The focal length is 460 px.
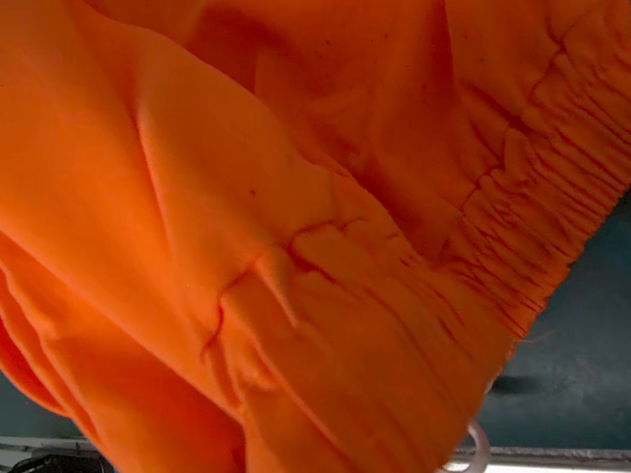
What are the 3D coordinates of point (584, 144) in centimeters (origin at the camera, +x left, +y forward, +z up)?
(-8.2, 14.9, 2.7)

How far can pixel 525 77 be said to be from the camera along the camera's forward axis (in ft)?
0.517

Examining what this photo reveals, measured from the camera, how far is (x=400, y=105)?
178 millimetres

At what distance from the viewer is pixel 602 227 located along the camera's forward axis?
18.0 centimetres

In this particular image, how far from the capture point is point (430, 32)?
0.580 feet

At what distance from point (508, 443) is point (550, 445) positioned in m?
0.017

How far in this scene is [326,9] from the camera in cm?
19.5

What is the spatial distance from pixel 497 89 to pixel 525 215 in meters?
0.040

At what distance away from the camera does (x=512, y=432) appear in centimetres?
20.9

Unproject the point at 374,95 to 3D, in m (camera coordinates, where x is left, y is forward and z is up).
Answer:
(-0.023, 0.184, 0.053)

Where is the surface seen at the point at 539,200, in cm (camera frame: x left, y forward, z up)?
(-7.0, 15.3, 1.1)

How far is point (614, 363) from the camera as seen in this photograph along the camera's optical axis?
183 millimetres

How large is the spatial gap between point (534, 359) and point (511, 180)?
0.081m

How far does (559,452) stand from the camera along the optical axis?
199 mm

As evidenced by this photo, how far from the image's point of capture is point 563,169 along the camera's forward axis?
0.492 feet

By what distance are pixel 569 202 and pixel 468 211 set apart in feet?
0.096

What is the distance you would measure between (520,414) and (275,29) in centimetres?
18.7

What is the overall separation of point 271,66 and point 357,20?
42 mm
